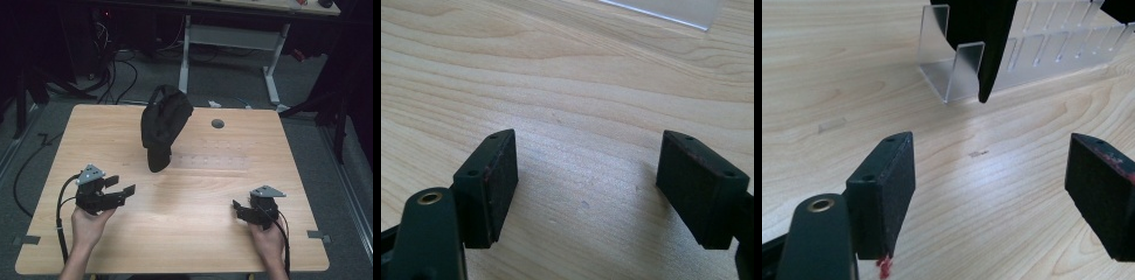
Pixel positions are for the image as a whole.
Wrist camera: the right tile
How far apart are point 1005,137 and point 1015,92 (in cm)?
7.3

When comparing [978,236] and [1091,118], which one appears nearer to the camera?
[978,236]

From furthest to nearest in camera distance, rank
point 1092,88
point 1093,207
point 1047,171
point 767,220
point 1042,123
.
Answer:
point 1092,88
point 1042,123
point 1047,171
point 767,220
point 1093,207

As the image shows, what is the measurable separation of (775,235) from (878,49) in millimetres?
209

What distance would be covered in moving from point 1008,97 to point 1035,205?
12.8 cm

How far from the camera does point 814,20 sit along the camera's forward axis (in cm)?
31.4

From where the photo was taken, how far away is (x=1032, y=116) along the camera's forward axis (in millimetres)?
288

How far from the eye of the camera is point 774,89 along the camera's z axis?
241 millimetres

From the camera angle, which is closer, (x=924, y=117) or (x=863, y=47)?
(x=924, y=117)

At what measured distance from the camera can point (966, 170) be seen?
0.23m

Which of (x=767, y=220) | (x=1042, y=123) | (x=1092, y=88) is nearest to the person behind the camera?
(x=767, y=220)

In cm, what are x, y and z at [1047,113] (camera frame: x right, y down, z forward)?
(11.0, -2.9, 29.5)

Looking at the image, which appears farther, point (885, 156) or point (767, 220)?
point (767, 220)

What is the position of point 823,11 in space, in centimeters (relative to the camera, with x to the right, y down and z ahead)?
(-14.9, -15.3, 32.9)

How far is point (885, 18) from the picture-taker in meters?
0.35

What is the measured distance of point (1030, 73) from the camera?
307 mm

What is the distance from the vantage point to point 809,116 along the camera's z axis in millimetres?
231

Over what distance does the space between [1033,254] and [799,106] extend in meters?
0.22

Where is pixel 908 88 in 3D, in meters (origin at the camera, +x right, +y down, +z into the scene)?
(-0.040, -0.052, 0.275)

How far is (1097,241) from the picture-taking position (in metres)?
0.21

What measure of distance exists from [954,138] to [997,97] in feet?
0.27

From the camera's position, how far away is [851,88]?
260 millimetres

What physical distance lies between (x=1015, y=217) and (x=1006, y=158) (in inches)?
2.19
